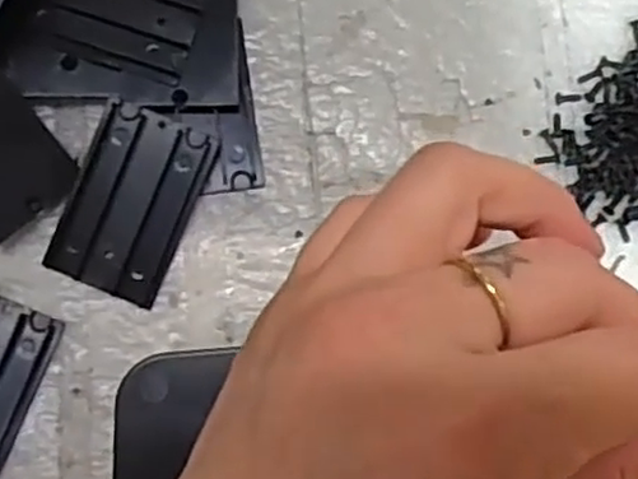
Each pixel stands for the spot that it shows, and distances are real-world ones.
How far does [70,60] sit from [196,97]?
0.134ft

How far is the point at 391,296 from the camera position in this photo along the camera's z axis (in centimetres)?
14.7

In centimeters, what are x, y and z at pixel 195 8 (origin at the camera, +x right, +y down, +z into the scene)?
(-3.8, -7.1, 25.6)

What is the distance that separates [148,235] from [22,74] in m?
0.062

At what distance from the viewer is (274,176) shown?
26.3 centimetres

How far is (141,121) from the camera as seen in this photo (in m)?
0.250

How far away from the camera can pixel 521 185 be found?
17.4 centimetres

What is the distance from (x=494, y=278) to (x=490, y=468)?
1.45 inches

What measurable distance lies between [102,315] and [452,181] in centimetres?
13.0

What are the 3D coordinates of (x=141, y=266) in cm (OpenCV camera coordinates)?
(-5.3, 0.8, 24.9)

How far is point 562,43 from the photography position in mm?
280

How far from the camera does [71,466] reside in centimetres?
24.4

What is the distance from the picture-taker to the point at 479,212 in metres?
0.169

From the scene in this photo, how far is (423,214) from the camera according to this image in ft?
0.534

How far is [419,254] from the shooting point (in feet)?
0.535

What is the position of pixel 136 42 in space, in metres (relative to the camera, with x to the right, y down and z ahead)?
(-0.056, -0.060, 0.251)
